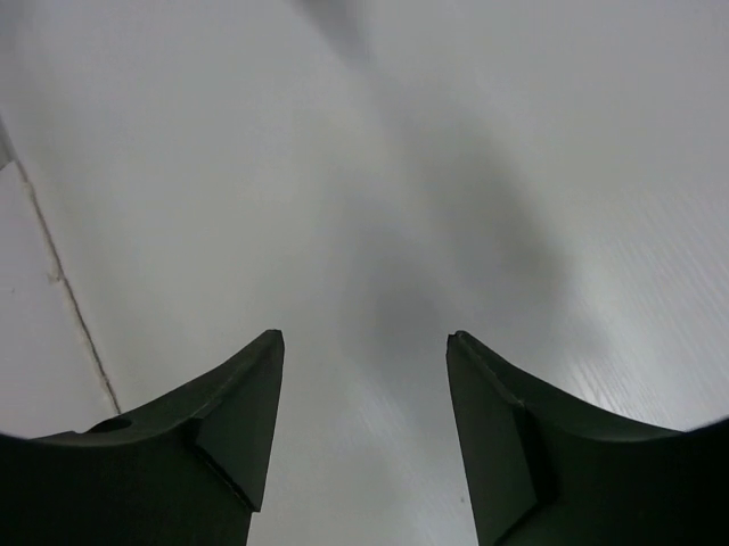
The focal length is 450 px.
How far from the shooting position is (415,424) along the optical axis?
29.4cm

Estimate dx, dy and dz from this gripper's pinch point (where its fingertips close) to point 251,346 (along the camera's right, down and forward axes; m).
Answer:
(-0.032, -0.002, -0.020)

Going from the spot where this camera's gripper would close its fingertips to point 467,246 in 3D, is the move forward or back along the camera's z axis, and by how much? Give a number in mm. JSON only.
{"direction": "forward", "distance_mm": 136}

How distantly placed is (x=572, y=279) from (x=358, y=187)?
0.150 metres

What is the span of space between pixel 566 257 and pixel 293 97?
22.0 cm

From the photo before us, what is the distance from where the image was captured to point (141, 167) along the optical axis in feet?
1.217

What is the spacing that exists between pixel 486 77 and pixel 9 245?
0.440 meters

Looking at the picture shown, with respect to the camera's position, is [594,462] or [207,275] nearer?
[594,462]

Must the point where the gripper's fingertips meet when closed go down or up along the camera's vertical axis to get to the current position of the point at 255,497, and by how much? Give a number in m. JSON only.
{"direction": "down", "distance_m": 0.035}

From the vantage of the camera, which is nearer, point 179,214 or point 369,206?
point 369,206

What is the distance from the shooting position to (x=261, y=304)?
332 millimetres

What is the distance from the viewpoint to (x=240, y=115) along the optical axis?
0.341 meters

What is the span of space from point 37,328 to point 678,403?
1.628 ft

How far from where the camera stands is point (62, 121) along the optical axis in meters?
0.401

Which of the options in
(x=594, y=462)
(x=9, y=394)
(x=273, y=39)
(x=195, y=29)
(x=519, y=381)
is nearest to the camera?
(x=594, y=462)

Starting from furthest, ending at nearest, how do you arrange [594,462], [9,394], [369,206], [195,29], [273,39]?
[9,394] > [195,29] > [273,39] > [369,206] > [594,462]

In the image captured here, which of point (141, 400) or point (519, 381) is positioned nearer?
point (519, 381)

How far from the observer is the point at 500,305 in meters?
0.278

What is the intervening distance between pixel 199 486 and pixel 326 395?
24.1 cm

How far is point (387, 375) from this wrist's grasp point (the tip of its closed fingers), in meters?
0.158

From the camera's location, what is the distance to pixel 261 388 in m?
0.121

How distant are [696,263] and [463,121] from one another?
15.8 centimetres

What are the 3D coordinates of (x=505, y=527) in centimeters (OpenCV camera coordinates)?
(2.7, 5.1, 9.0)

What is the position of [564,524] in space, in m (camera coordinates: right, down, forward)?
(0.029, 0.037, 0.067)

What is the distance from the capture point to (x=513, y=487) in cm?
8.5

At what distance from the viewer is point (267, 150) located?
33.3cm

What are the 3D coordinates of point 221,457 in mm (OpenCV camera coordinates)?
(-30, 36, 88)
